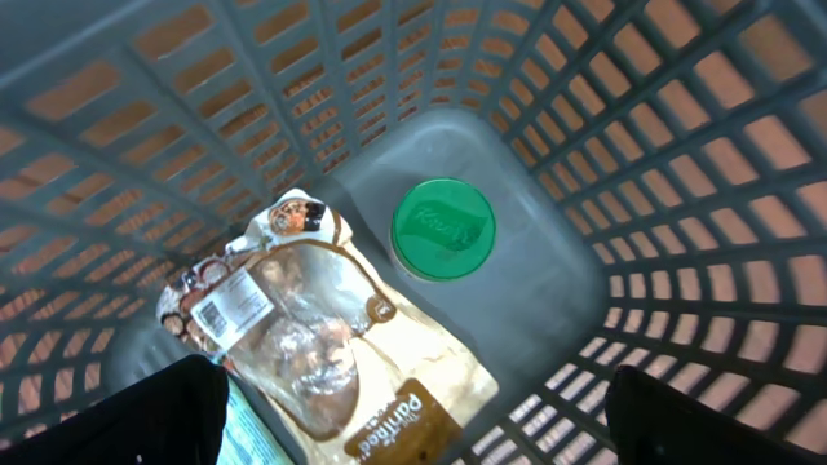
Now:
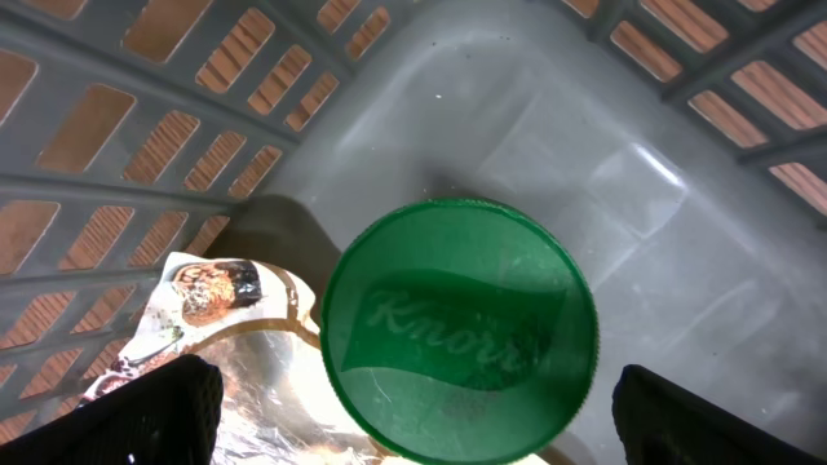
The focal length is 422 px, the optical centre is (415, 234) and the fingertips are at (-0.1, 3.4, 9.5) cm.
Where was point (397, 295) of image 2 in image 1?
[427, 209]
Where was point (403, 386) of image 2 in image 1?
[426, 241]
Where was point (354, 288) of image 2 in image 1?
[415, 202]
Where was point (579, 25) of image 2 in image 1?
[498, 134]
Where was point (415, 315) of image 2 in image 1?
[432, 218]
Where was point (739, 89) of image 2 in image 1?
[554, 173]
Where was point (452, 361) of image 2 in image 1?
[443, 237]
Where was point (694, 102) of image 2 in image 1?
[540, 177]
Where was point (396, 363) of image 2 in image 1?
[422, 235]
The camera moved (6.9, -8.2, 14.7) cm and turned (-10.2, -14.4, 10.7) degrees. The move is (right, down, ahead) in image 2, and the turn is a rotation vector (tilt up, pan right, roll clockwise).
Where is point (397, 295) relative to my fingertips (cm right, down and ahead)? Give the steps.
In image 1: (427, 209)
Lens distortion: small
Corrected for the turn = (427, 209) rotated by (10.2, 14.4, -10.7) degrees = (525, 117)
Shift in y = 117 - 295 = -178 px
Pixels from centre = 117 - 234 = -117 px
Depth = (focal length * move down - pixels from centre * move ahead) / shift = (422 * (-8.2) - (-117) * 14.7) / (-178) = (-3460.4 - (-1719.9)) / (-178) = -1740.5 / (-178) = 9.8 cm
Right of the camera = (x - centre x) * depth / focal length = (397 - 415) * 9.8 / 422 = -0.4 cm
Down from the camera = (y - centre y) * depth / focal length = (295 - 234) * 9.8 / 422 = 1.4 cm
Offset = (right, down, depth) - fingertips = (-0.4, 1.4, 9.8) - (-0.1, 3.4, 9.5) = (-0.3, -2.0, 0.3) cm
Between the fingers? maybe
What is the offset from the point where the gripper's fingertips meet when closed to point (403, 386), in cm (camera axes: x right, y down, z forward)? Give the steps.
In image 1: (426, 241)
Lens distortion: small
Corrected for the turn = (426, 241) rotated by (10.2, 14.4, -10.7) degrees = (530, 151)
Shift in y = 151 - 386 = -235 px
Pixels from centre = 151 - 234 = -83 px
Depth = (focal length * move down - pixels from centre * move ahead) / shift = (422 * (-8.2) - (-83) * 14.7) / (-235) = (-3460.4 - (-1220.1)) / (-235) = -2240.3 / (-235) = 9.5 cm
Right of the camera = (x - centre x) * depth / focal length = (403 - 415) * 9.5 / 422 = -0.3 cm
Down from the camera = (y - centre y) * depth / focal length = (386 - 234) * 9.5 / 422 = 3.4 cm
Offset = (right, down, depth) - fingertips = (-0.3, 3.4, 9.5) - (-0.1, 3.4, 9.5) = (-0.2, 0.0, 0.0) cm
Between the fingers? yes
